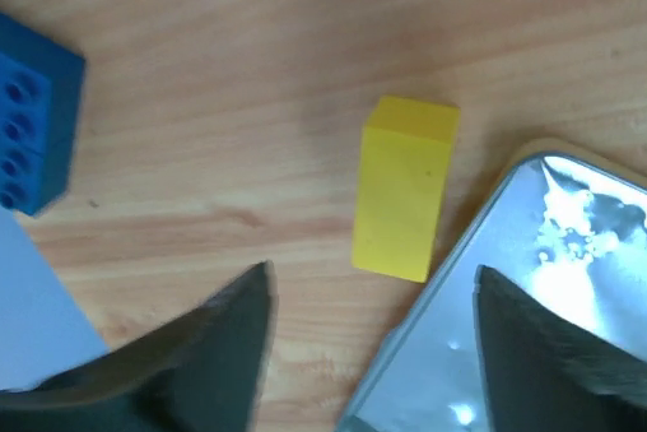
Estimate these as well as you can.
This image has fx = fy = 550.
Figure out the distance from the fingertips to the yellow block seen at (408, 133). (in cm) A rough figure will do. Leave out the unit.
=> 4
